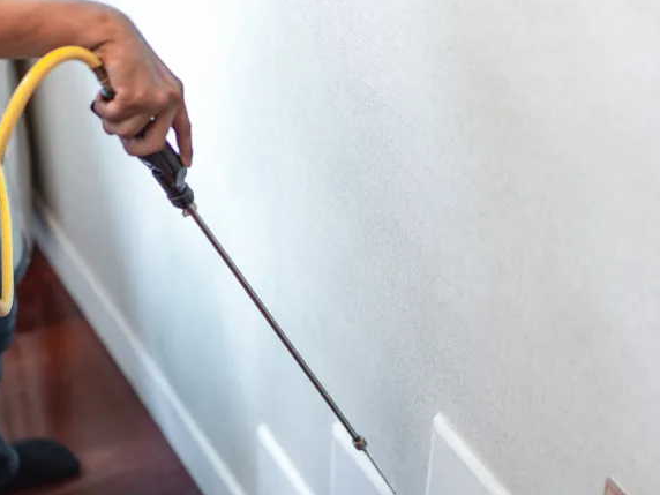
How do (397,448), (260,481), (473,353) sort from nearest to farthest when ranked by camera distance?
1. (473,353)
2. (397,448)
3. (260,481)

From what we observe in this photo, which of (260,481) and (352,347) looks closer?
(352,347)

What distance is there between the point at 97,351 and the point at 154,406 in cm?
24

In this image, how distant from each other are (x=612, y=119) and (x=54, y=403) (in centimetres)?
155

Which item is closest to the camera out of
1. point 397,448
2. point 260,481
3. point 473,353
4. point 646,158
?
point 646,158

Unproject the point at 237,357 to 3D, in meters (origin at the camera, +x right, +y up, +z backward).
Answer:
(-0.15, -0.17, -1.67)

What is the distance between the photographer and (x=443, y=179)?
102cm

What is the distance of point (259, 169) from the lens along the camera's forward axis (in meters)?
1.40

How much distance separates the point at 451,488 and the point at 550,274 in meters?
0.36

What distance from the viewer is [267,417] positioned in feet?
5.39

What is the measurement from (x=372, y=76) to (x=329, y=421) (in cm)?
54

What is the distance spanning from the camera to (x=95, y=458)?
1.98m

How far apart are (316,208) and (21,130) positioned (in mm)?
1202

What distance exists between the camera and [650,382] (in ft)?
2.87

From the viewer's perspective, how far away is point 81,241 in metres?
2.26

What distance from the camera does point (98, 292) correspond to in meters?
2.22

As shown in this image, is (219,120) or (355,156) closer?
(355,156)

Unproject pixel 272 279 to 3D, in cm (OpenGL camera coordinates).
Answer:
(-8, -4, -145)

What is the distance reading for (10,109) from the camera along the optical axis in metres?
0.94

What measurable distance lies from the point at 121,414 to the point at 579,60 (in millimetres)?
1486

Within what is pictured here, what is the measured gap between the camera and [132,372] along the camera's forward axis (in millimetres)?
2146

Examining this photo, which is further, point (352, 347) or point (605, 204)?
point (352, 347)

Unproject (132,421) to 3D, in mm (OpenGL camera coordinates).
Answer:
(-392, -346, -2080)
